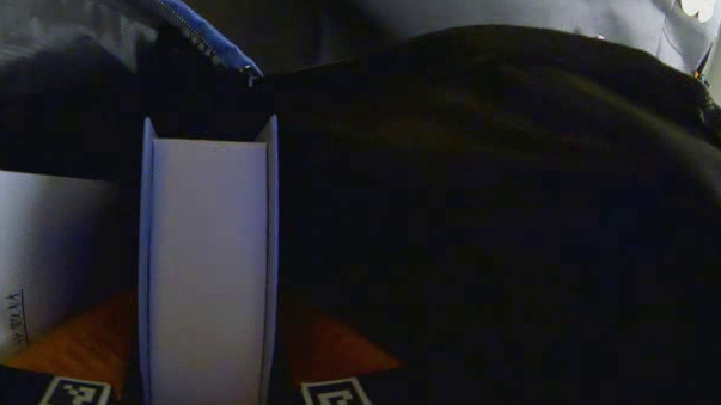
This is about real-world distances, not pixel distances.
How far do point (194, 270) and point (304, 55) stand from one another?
0.400 m

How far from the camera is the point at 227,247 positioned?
92 millimetres

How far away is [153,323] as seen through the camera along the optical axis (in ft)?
0.273

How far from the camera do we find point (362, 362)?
3.92 inches

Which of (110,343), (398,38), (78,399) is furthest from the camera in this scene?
(398,38)

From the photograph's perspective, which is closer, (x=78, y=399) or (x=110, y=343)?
(x=78, y=399)

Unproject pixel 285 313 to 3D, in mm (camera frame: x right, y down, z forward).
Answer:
(-23, 45, 127)

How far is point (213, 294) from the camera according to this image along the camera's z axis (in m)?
0.089

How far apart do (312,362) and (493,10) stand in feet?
1.411

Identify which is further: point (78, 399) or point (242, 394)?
point (242, 394)

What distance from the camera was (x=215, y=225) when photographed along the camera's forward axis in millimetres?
91

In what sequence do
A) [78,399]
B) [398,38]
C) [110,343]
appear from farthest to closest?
[398,38]
[110,343]
[78,399]

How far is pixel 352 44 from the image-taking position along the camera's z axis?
0.412m

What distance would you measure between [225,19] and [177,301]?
37.9cm

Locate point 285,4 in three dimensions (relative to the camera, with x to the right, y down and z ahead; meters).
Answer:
(-0.066, -0.234, 0.341)

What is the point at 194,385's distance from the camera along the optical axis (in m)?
0.087

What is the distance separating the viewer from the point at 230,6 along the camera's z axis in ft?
1.088

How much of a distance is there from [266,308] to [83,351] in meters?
0.054

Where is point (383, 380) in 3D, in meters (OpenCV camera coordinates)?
(0.010, 0.050, 0.086)

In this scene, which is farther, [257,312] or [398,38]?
[398,38]

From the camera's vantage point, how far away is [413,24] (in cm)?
38.8
